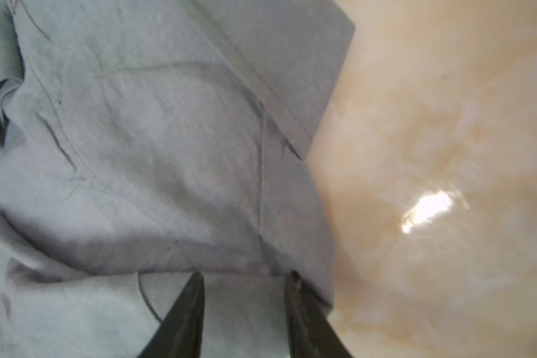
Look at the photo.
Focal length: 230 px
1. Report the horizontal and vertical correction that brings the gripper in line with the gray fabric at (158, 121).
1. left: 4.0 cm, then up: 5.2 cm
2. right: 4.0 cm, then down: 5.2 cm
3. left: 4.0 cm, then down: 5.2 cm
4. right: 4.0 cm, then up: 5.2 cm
1
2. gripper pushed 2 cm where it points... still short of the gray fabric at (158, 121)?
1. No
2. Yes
2
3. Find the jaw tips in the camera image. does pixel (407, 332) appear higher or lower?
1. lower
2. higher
1
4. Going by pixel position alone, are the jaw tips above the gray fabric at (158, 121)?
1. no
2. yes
1
